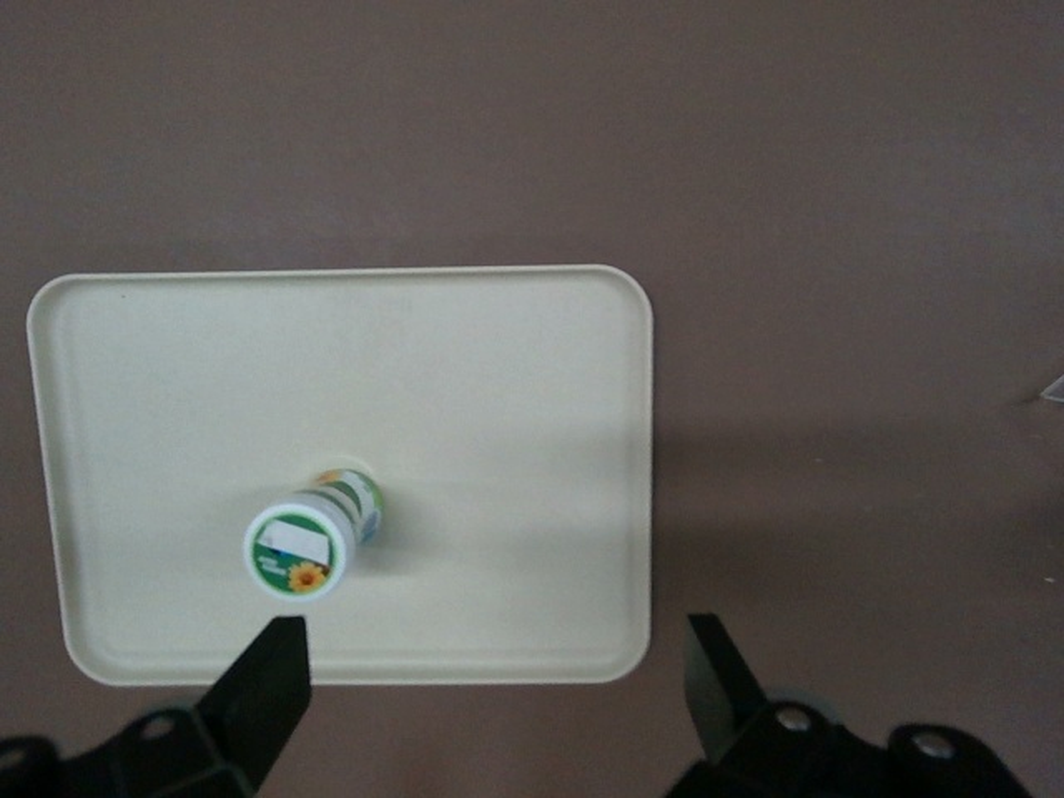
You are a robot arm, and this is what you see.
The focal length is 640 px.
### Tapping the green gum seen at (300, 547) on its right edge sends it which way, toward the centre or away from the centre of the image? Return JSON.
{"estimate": "away from the centre"}

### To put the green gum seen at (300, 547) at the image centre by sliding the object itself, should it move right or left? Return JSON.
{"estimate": "right"}

